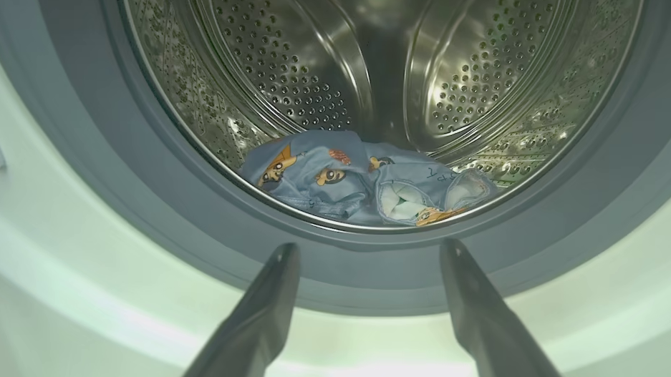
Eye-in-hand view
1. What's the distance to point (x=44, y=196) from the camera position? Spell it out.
Eight inches.
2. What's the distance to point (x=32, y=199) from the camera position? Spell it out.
Eight inches.
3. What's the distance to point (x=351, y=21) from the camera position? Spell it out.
Sixteen inches.
